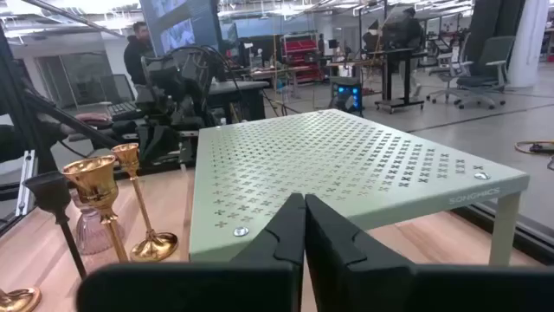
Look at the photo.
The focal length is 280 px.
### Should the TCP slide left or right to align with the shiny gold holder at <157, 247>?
left

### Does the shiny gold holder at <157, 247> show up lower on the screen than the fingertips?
yes

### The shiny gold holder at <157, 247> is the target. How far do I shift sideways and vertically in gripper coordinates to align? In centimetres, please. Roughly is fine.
left: 19 cm and down: 21 cm

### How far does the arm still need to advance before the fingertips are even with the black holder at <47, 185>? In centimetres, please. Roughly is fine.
12 cm

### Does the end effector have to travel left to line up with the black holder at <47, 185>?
yes

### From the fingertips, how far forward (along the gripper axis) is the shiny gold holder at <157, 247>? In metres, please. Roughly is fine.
0.24 m

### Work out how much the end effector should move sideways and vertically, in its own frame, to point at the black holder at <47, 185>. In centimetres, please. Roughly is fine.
left: 21 cm and down: 5 cm

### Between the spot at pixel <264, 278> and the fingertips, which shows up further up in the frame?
the fingertips

